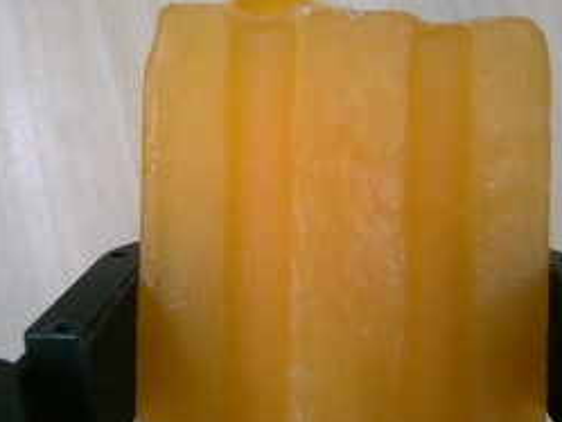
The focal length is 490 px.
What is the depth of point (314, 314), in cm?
7.6
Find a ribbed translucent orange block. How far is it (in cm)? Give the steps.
Pixel: (346, 242)
Endpoints: (141, 245), (547, 245)
Apparent size = 547 - 141 = 406 px
Actual size ~ 6.5 cm
Distance = focal length * actual size / apparent size = 490 * 6.5 / 406 = 7.8 cm
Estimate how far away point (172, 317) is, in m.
0.077
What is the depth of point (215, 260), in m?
0.077
